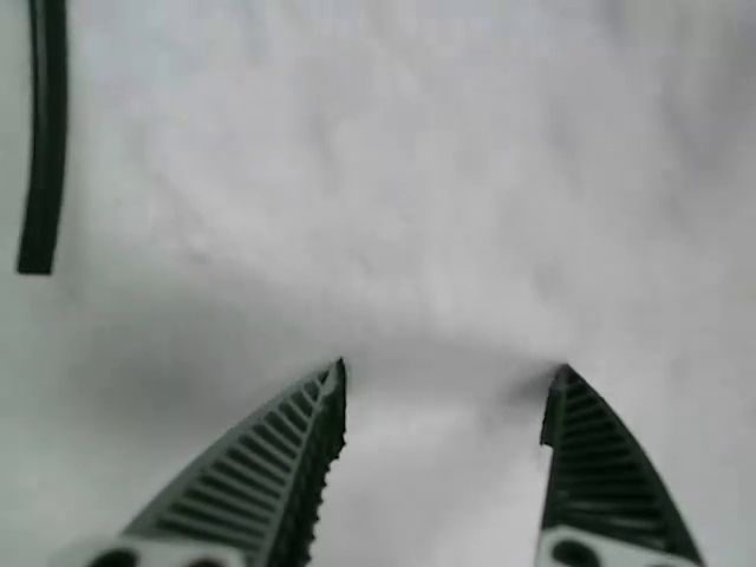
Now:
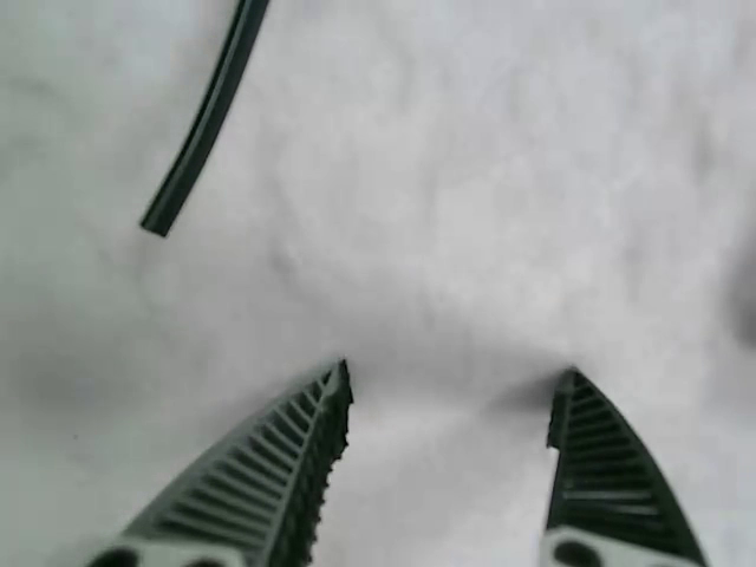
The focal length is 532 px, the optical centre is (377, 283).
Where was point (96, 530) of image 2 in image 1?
hidden
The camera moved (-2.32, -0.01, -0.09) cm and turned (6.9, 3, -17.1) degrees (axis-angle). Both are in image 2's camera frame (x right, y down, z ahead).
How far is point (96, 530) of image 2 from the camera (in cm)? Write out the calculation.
Same point in image 1: hidden, so can't triangulate
Depth by eye ~ 14.7 cm
